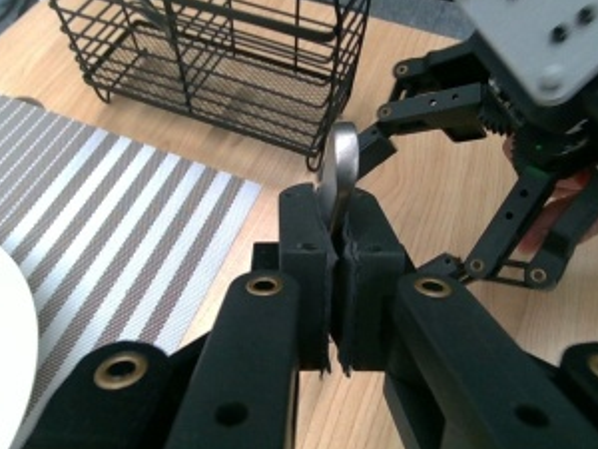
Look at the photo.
Q: Do you have the basket in sight?
A: yes
